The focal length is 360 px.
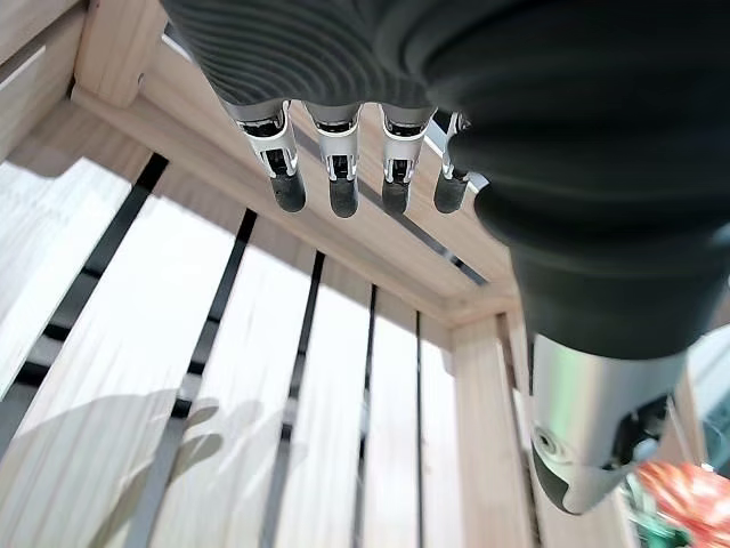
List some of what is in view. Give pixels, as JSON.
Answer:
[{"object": "slatted wooden crate", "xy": [229, 376]}]

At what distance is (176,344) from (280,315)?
0.088m

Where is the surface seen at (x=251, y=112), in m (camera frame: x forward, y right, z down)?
(0.097, -0.033, -0.050)

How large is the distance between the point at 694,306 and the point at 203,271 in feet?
0.949

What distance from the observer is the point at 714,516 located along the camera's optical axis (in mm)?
436

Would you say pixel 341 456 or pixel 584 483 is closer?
pixel 584 483

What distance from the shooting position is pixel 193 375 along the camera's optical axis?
9.84 inches

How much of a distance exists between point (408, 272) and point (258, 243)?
0.566 feet

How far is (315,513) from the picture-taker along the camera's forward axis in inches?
10.93

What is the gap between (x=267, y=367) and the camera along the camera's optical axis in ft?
0.954

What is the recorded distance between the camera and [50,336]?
7.95 inches

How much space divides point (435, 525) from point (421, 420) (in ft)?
0.320

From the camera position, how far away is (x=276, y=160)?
0.446ft

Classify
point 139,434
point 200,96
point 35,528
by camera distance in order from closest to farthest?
point 35,528, point 139,434, point 200,96

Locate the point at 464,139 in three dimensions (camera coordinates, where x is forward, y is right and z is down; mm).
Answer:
(65, 17, -28)

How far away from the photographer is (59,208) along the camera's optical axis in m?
0.227

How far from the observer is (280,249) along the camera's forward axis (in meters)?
0.341

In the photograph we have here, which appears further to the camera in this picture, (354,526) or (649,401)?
(354,526)
